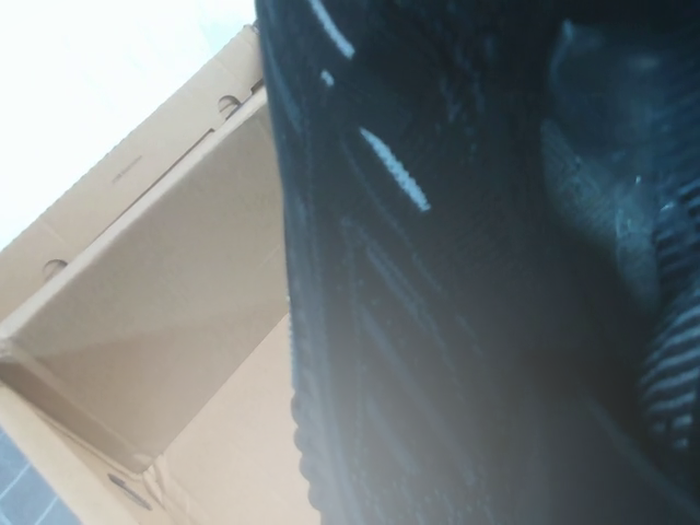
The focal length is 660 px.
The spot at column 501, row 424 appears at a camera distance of 6 in.
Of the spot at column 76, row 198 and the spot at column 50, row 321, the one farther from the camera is the spot at column 76, row 198.
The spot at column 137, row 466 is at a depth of 14 in.
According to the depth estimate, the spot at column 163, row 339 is 14 in from the camera.
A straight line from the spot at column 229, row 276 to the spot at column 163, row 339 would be 2 in long.
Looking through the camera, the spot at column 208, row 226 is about 14 in away.
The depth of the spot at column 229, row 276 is 14 in.
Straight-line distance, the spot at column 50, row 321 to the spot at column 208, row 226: 3 in.
